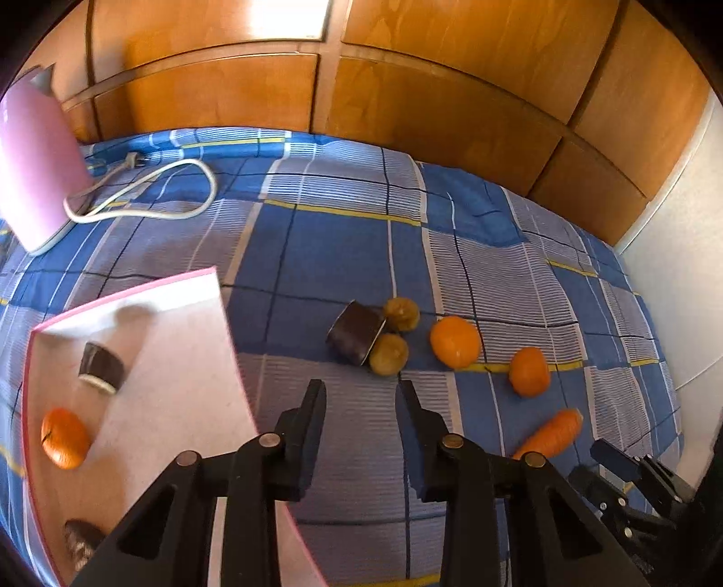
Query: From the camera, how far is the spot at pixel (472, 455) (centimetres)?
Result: That's 6.6 cm.
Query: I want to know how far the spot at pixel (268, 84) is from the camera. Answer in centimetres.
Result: About 25.4 cm from the camera.
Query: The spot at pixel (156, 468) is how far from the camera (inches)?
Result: Close to 4.5 in.
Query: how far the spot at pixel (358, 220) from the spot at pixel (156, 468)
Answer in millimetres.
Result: My estimate is 269 mm.
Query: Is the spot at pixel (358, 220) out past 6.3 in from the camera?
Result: Yes.
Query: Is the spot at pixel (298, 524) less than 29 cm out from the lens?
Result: Yes.
